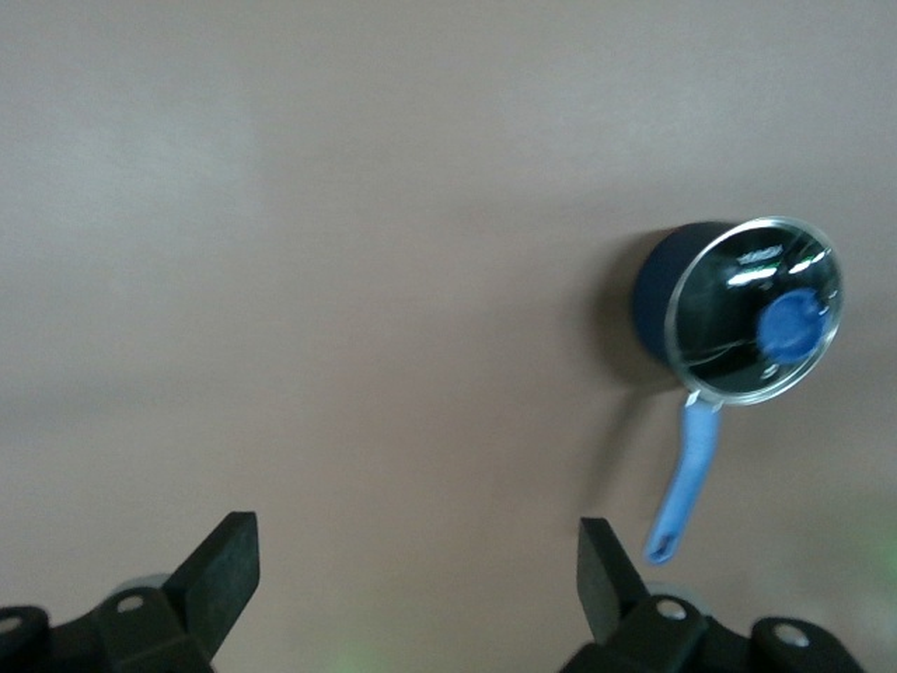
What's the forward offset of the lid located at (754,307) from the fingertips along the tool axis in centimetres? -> 33.2
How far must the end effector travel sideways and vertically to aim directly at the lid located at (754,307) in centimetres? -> right: 28.3, up: 6.5
